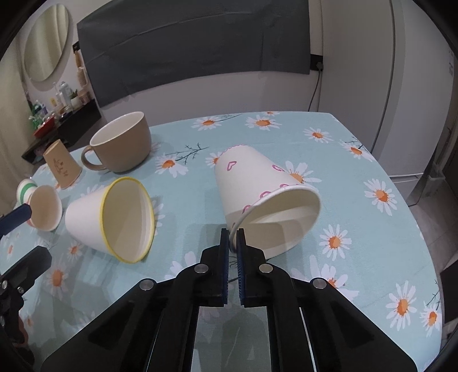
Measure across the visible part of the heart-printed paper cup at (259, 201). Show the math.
Real size ≈ 6.3 cm
Edge pixels: (232, 243), (281, 167)
Apparent size = sqrt((281 - 232)^2 + (243 - 167)^2) = 90 px
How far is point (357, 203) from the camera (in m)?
0.168
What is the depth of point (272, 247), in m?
0.143
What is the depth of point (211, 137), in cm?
28.6
